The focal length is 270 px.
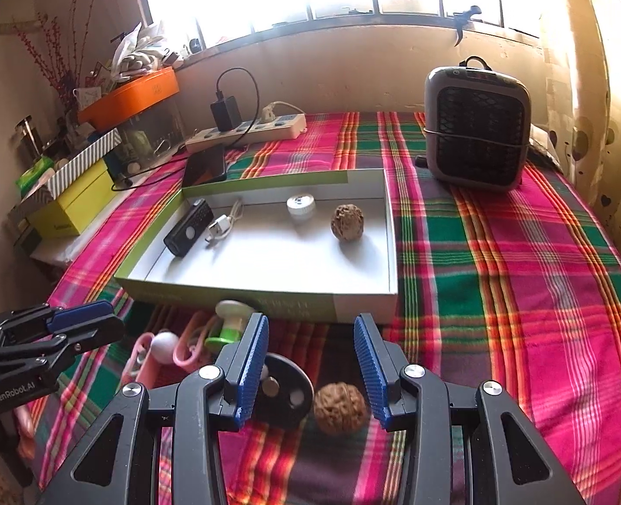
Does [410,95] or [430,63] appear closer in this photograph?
[430,63]

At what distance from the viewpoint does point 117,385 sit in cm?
16.1

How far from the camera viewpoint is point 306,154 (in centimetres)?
37.5

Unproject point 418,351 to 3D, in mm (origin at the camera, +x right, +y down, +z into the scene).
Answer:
(68, 63, 151)

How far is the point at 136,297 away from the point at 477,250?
1.035ft

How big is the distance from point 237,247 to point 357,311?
5.53 inches

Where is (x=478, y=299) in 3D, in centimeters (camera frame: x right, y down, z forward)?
(12.3, 3.4, 16.6)

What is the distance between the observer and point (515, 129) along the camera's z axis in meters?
0.184

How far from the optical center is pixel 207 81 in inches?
21.07

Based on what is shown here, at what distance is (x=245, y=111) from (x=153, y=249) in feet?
1.559

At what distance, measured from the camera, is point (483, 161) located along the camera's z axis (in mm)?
223

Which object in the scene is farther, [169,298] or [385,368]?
[169,298]

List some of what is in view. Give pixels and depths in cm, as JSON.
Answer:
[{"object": "phone", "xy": [205, 166], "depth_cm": 40.0}, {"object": "green-and-white spool", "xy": [230, 325], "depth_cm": 16.4}, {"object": "black disc", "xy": [283, 390], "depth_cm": 13.1}, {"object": "grey heater", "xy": [478, 131], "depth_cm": 20.7}, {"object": "charger", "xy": [226, 114], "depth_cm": 45.4}, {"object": "white cap", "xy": [301, 205], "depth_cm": 24.9}]

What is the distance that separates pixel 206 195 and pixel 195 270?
0.106m

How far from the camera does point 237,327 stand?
0.163 meters

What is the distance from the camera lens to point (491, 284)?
0.172m

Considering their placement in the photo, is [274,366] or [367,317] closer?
[367,317]

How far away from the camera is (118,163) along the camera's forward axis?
535 millimetres
